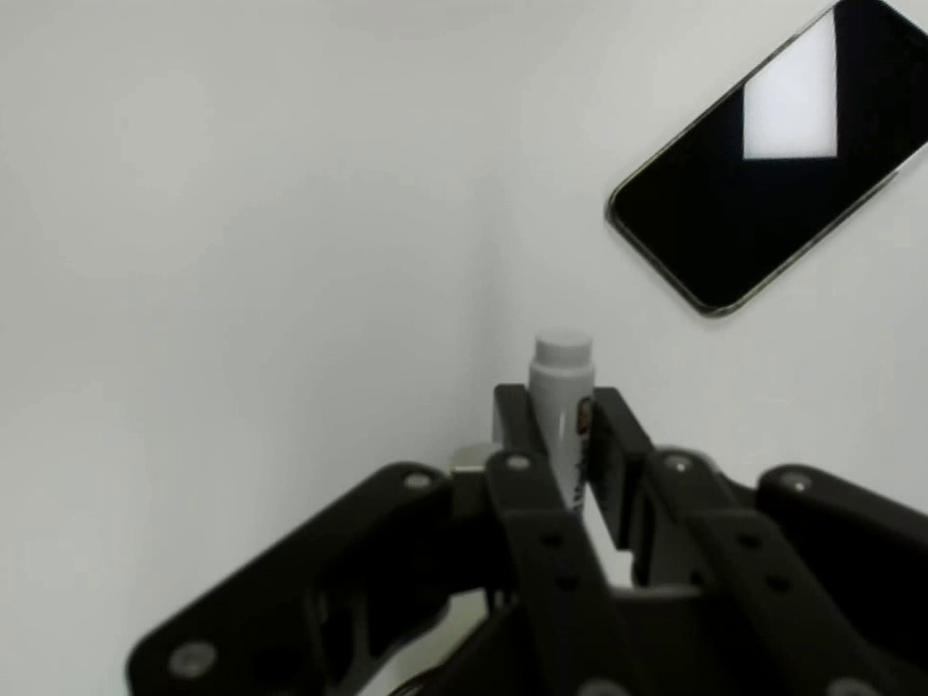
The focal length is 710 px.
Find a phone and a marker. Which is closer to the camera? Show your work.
Phone: pixel (797, 146), depth ≈ 30.7 cm
Marker: pixel (561, 368), depth ≈ 15.8 cm
Depths: 15.8 < 30.7
Closer to the camera: marker
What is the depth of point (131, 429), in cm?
35.5
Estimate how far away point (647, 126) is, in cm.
32.8
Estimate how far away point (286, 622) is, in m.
0.09
